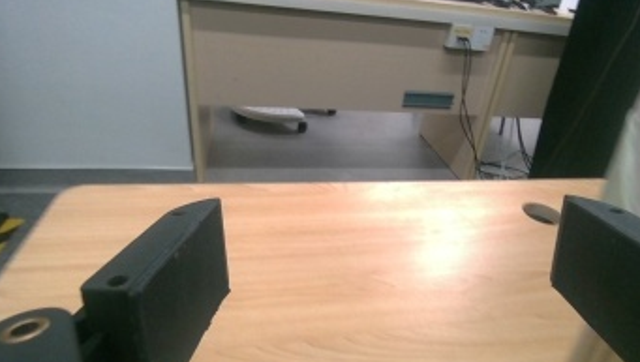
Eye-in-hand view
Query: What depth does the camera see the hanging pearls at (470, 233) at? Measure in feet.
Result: no hanging pearls in view
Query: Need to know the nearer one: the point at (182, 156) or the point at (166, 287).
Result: the point at (166, 287)
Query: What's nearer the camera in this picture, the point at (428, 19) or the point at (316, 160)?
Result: the point at (428, 19)
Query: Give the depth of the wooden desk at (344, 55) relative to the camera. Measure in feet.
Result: 4.7 feet
